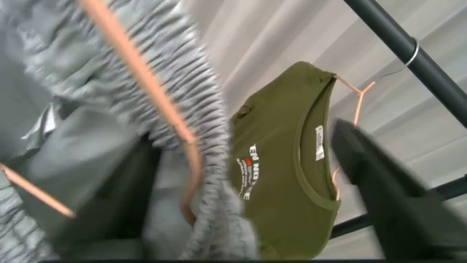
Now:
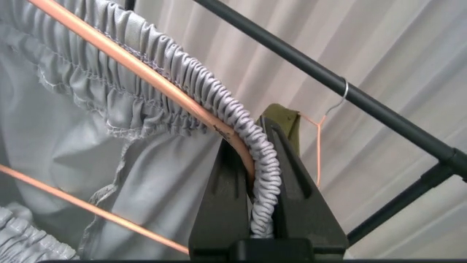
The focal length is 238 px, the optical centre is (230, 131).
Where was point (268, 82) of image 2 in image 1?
[287, 41]
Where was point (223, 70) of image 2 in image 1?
[240, 18]
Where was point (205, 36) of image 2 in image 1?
out of view
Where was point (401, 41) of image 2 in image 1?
[453, 22]
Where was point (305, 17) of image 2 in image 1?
out of view
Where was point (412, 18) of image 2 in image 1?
out of view
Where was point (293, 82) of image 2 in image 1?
[315, 47]
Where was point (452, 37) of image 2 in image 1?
out of view
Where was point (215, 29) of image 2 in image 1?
out of view
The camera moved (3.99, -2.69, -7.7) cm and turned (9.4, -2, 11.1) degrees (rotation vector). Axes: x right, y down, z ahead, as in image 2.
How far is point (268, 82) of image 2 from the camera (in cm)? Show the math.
Same point in image 1: (287, 41)
Lens distortion: small
Corrected for the turn = (287, 41) rotated by (-9.4, 2, -11.1) degrees = (279, 73)
Shift in x = 279 - 268 = 11 px
Pixels from centre = 279 - 230 = 49 px
Depth = (focal length * move right - pixels from centre * move ahead) / shift = (238 * 3.99 - 49 * (-7.7)) / 11 = (949.62 - (-377.3)) / 11 = 1326.92 / 11 = 120.6 cm
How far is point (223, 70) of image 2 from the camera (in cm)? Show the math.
Same point in image 1: (240, 18)
Lens distortion: small
Corrected for the turn = (240, 18) rotated by (-9.4, 2, -11.1) degrees = (230, 62)
Shift in y = 62 - 70 = -8 px, too small to triangulate
Depth ≈ 130.2 cm
